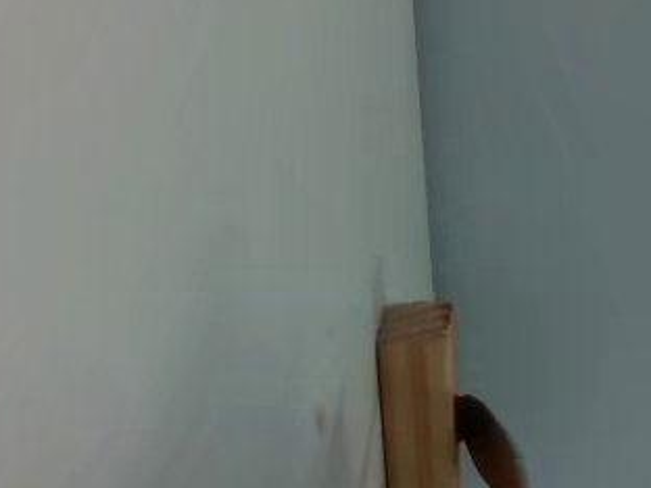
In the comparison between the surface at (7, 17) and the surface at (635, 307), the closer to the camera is the surface at (7, 17).
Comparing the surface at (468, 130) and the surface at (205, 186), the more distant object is the surface at (468, 130).
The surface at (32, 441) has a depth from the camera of 78 mm.
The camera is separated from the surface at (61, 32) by 88 mm.
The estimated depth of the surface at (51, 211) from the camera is 83 mm.
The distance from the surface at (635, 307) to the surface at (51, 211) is 414 mm.
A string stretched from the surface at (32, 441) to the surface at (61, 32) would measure 28 mm.
